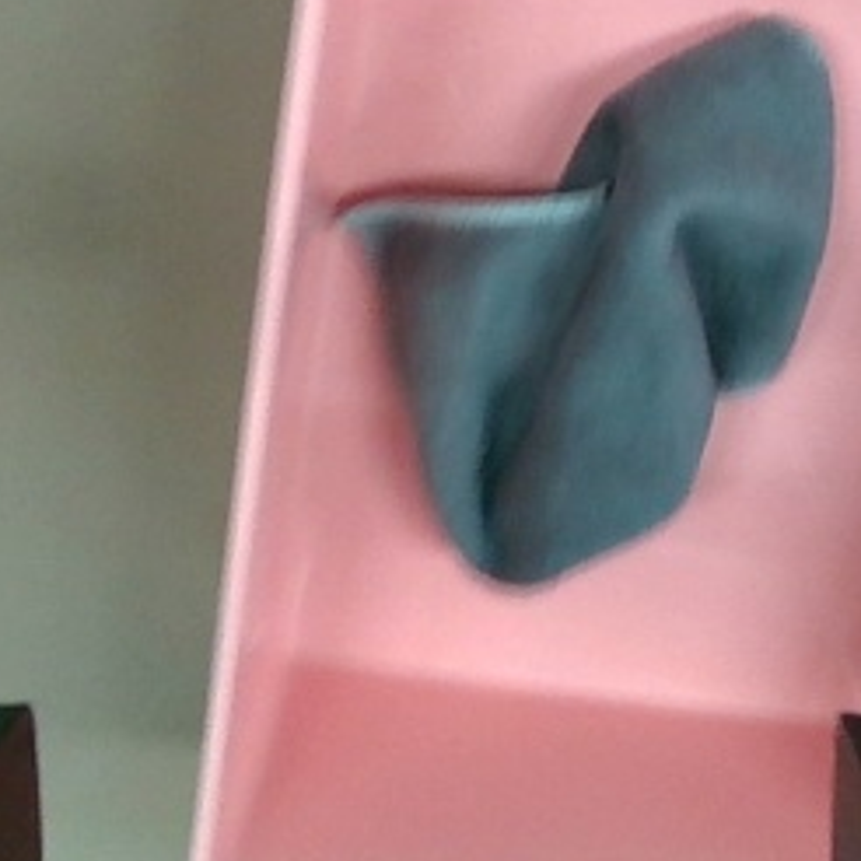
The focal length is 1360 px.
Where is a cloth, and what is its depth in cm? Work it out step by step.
Pixel: (621, 299)
Edge pixels: (413, 414), (832, 210)
Size in the image = sqrt((832 - 413)**2 + (414 - 210)**2) = 466 px
Actual size ~ 13.7 cm
Depth = focal length * actual size / size in the image = 1360 * 13.7 / 466 = 40.0 cm
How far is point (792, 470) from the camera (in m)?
0.46
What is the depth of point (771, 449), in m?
0.45
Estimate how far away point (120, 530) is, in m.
0.45
